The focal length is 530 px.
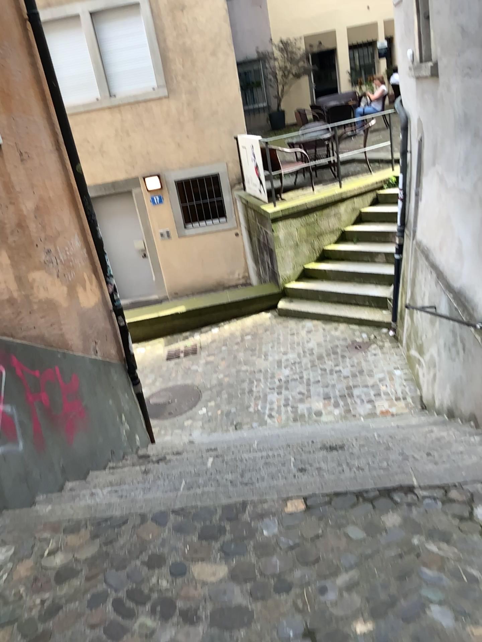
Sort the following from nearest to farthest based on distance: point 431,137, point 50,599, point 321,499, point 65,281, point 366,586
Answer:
point 366,586, point 50,599, point 321,499, point 65,281, point 431,137

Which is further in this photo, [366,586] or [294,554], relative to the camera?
[294,554]

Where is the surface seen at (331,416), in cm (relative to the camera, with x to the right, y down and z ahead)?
(77, 86, 449)

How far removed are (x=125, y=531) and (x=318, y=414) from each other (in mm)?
2619

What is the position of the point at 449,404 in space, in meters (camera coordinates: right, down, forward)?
(1.66, 0.71, 4.23)

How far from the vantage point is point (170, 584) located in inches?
75.5

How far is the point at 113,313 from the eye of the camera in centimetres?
462

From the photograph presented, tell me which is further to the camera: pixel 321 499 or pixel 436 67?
pixel 436 67

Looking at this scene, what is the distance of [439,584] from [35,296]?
2.55 m

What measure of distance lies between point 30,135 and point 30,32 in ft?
2.25

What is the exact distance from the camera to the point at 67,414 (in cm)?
331

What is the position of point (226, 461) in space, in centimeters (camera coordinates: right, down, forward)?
(-8, 85, 308)

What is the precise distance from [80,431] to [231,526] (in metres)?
1.65

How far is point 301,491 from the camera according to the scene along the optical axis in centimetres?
227

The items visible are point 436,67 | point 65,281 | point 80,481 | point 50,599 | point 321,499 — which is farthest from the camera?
point 436,67

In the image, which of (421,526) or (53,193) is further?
(53,193)

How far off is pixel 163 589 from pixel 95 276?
2.82 metres

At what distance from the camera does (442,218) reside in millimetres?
4281

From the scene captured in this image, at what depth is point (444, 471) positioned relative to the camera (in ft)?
7.60

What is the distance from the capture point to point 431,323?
14.1 ft

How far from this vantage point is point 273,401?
492cm

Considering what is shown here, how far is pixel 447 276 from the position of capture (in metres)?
4.27

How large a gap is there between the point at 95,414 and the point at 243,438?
1059 mm
